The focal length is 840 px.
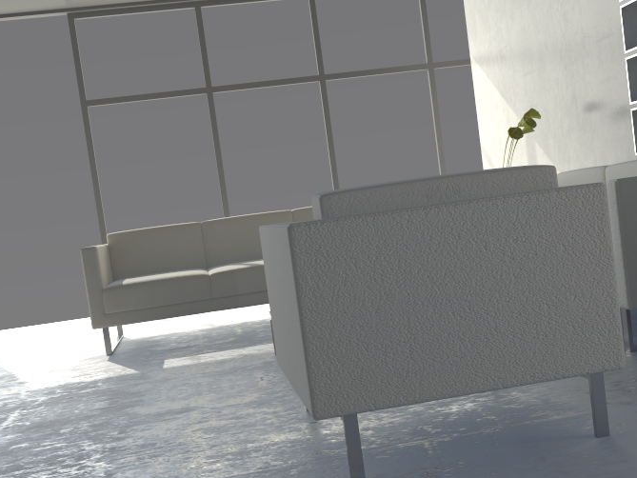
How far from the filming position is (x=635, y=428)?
1995 millimetres

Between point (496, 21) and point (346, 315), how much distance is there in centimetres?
441

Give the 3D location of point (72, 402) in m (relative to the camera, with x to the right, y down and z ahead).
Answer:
(-0.97, 0.64, 3.30)

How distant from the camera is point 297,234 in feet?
6.03

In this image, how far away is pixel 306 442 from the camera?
2.27 meters

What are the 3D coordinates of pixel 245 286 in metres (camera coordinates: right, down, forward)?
(-0.40, 0.26, 4.61)

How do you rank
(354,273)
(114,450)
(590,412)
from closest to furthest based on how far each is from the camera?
(354,273)
(590,412)
(114,450)

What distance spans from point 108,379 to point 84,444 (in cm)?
118

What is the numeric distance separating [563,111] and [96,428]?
11.1ft

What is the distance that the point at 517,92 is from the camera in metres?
5.59

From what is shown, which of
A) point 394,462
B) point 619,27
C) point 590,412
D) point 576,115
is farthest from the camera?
point 576,115

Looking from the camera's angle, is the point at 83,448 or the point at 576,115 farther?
the point at 576,115

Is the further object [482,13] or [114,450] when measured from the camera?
[482,13]

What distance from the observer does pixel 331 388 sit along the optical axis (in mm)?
1853

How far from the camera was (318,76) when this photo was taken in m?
7.24

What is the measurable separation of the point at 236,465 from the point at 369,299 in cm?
61

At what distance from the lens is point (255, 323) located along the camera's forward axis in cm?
509

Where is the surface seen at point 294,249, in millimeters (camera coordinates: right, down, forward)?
(-52, 24, 1838)

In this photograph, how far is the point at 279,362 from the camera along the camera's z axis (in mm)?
2540

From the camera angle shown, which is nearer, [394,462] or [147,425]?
[394,462]

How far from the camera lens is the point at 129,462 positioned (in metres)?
2.30

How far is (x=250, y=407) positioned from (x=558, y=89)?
309cm

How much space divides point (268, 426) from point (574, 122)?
309 cm
